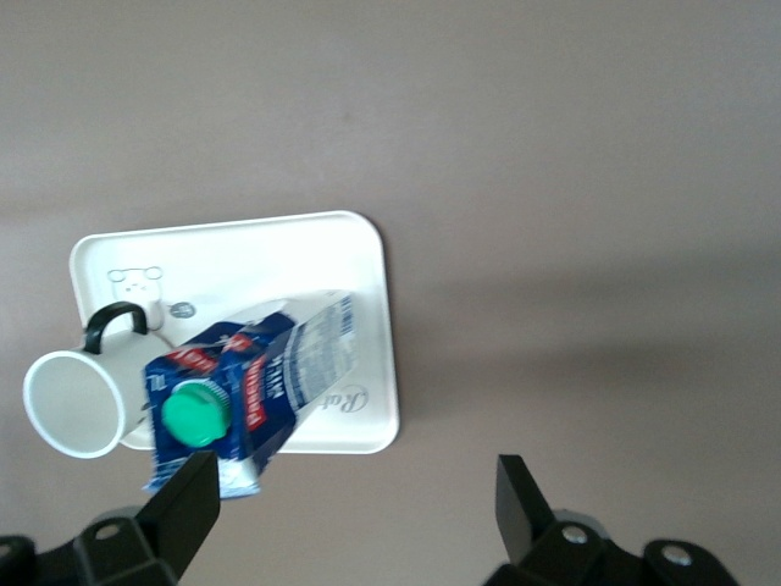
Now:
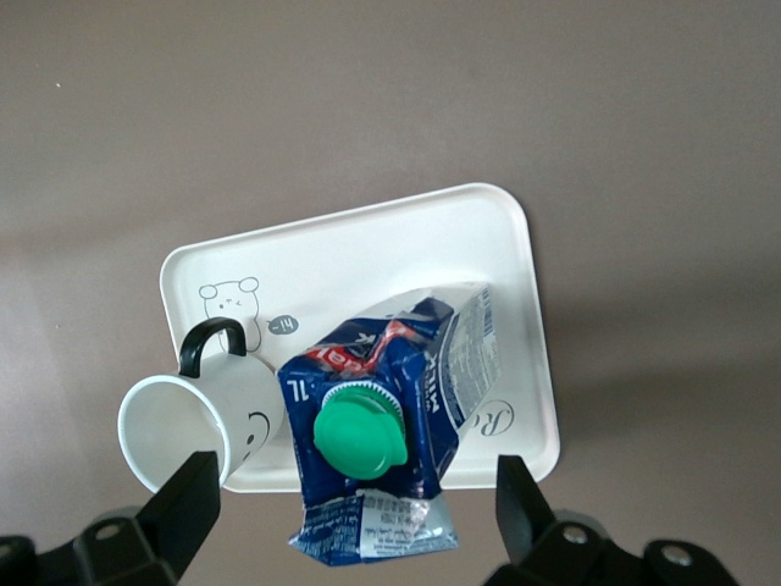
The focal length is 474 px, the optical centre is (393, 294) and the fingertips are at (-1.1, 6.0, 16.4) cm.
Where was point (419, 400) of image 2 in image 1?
[239, 395]
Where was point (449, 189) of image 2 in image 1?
[321, 213]
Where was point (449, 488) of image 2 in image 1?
[298, 452]
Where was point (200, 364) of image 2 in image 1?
[102, 342]
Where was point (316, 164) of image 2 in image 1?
[215, 176]
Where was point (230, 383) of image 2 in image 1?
[129, 360]
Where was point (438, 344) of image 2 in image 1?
[279, 349]
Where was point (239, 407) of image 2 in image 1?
[136, 380]
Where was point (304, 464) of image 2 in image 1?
[157, 434]
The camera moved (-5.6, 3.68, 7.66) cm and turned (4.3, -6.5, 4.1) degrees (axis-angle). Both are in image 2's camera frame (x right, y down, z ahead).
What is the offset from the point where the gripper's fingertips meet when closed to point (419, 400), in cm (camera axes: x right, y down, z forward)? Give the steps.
Match in image 1: (239, 395)
Lens distortion: small
Without the rotation = (239, 395) rotated by (-4.3, 6.5, -4.1) degrees = (303, 438)
Parallax in x = 303 − 419 = -116 px
Pixels from centre = 303 − 393 = -90 px
Depth = (focal length × move right − pixels from centre × move ahead) / parallax = (474 × (-5.6) − (-90) × 7.66) / (-116) = (-2654.4 − (-689.4)) / (-116) = -1965 / (-116) = 16.9 cm
Right of the camera = (x − centre x) × depth / focal length = (419 − 393) × 16.9 / 474 = 0.9 cm
Down from the camera = (y − centre y) × depth / focal length = (400 − 294) × 16.9 / 474 = 3.8 cm
Offset = (right, down, depth) − fingertips = (0.9, 3.8, 16.9) − (-1.1, 6.0, 16.4) = (2.0, -2.2, 0.5) cm
Is that point where the fingertips would close? no
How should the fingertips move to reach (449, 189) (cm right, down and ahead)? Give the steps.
Match in image 1: (321, 213)
Lens distortion: small
Without the rotation = (321, 213) rotated by (-4.3, 6.5, -4.1) degrees = (372, 253)
Parallax in x = 372 − 449 = -77 px
Pixels from centre = 372 − 393 = -21 px
Depth = (focal length × move right − pixels from centre × move ahead) / parallax = (474 × (-5.6) − (-21) × 7.66) / (-77) = (-2654.4 − (-160.86)) / (-77) = -2493.54 / (-77) = 32.4 cm
Right of the camera = (x − centre x) × depth / focal length = (449 − 393) × 32.4 / 474 = 3.8 cm
Down from the camera = (y − centre y) × depth / focal length = (189 − 294) × 32.4 / 474 = -7.2 cm
Offset = (right, down, depth) − fingertips = (3.8, -7.2, 32.4) − (-1.1, 6.0, 16.4) = (4.9, -13.2, 16.0) cm
Is that point where the fingertips would close? no
